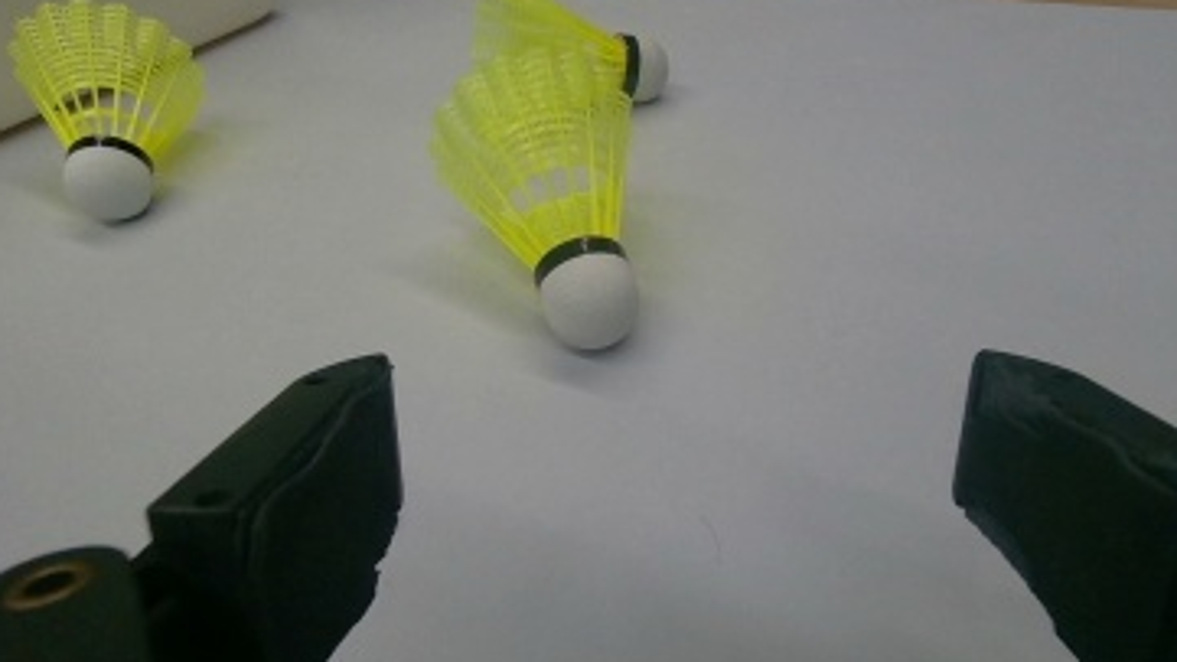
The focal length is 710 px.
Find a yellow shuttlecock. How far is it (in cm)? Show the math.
Location: (109, 73)
Edges: (78, 0), (152, 174)
Span in the image = √((152 − 78)² + (174 − 0)²) = 189 px
Actual span ≈ 7.2 cm
Depth = focal length × actual span ÷ span in the image = 710 × 7.2 ÷ 189 = 27.0 cm
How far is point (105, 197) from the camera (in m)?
0.252
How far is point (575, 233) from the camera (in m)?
0.188
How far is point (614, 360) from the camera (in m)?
0.192
